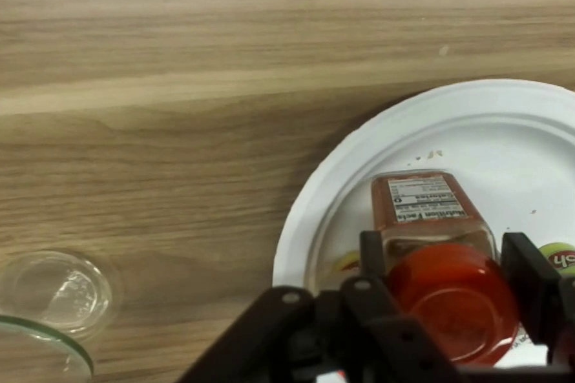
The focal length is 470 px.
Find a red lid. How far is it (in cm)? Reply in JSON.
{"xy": [446, 283], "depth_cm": 14.4}
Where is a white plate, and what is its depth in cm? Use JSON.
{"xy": [550, 163], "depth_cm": 25.4}
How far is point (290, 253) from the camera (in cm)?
23.5
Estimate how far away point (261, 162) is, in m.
0.234
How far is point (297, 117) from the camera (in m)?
0.228
